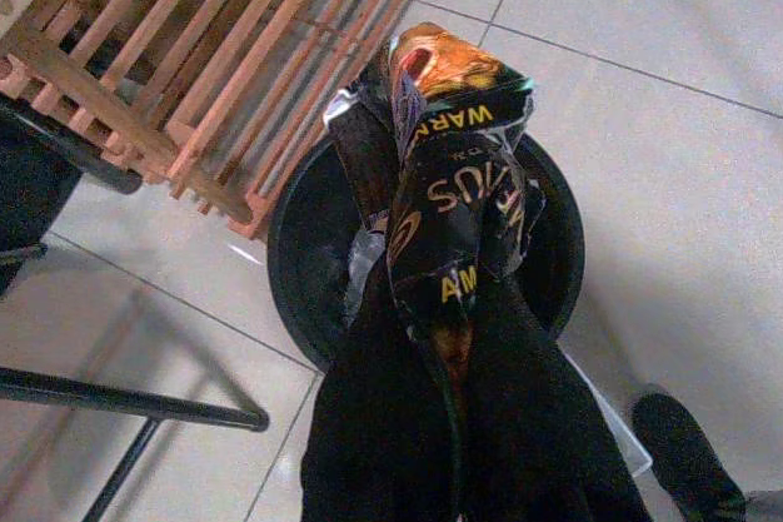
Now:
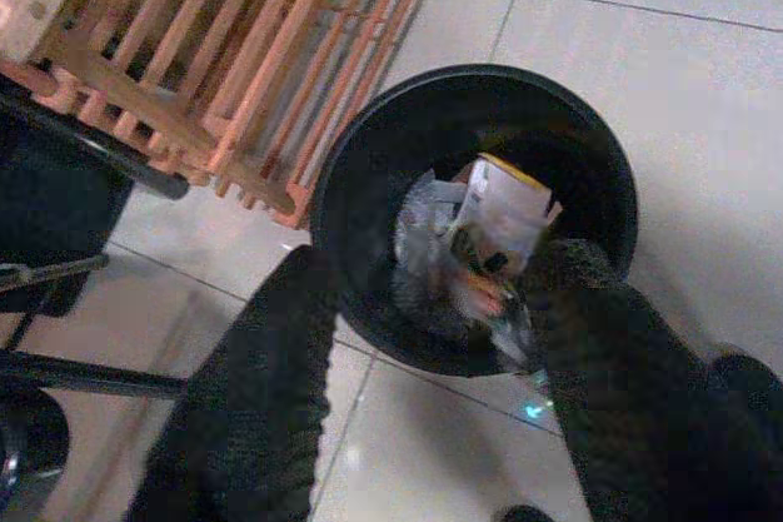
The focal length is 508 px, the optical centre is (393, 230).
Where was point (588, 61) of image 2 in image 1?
[550, 103]
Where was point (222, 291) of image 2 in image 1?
[167, 293]
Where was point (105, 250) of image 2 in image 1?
[44, 240]
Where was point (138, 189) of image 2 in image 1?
[86, 180]
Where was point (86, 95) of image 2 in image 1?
[42, 82]
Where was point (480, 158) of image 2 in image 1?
hidden
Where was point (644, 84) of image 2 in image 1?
[599, 131]
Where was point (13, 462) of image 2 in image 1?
out of view
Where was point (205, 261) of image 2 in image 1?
[152, 261]
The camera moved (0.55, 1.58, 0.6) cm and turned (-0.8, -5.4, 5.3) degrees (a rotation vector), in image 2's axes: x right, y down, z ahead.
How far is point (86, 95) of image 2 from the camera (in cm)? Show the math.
Same point in image 1: (42, 82)
Lens distortion: small
Corrected for the turn = (42, 82) rotated by (0.8, 5.4, -5.3) degrees = (96, 112)
Parallax in y = 112 - 95 = 17 px
Pixels from centre = 112 - 230 = -118 px
Depth = (focal length · move down - pixels from centre · move ahead) / parallax = (508 · 1.58 - (-118) · 0.6) / 17 = (802.64 - (-70.8)) / 17 = 873.44 / 17 = 51.4 cm
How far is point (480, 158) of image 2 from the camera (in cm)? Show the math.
Same point in image 1: hidden, so can't triangulate
Depth by eye ≈ 53.5 cm
